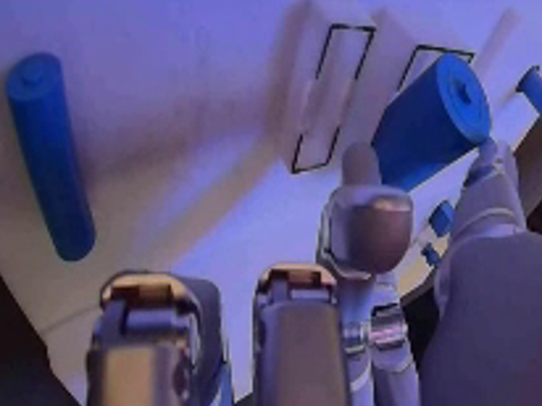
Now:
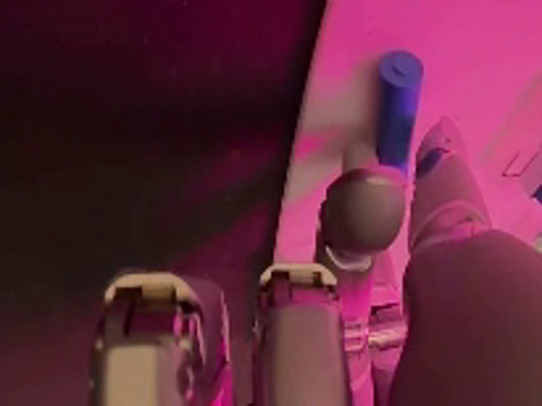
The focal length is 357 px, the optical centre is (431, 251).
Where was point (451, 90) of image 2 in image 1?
[147, 77]
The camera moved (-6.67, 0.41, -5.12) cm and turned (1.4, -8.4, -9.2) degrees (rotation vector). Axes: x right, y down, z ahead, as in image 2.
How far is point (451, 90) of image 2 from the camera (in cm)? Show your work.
Same point in image 1: (147, 77)
Lens distortion: too large to triangulate
Depth ≈ 13.7 cm
